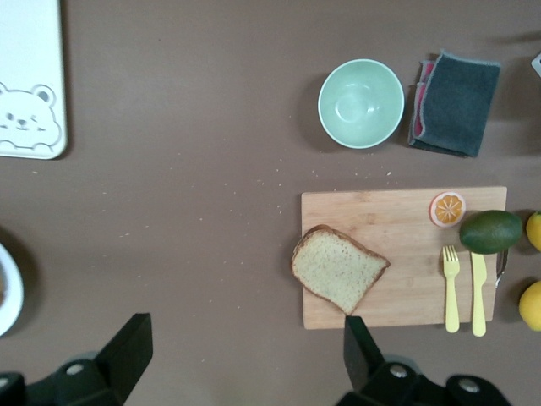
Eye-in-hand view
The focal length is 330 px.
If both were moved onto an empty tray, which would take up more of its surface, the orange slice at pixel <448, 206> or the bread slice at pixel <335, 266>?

the bread slice

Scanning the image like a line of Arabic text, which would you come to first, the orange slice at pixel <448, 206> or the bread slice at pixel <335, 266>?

the orange slice

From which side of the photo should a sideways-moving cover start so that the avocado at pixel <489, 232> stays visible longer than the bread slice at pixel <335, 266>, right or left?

left

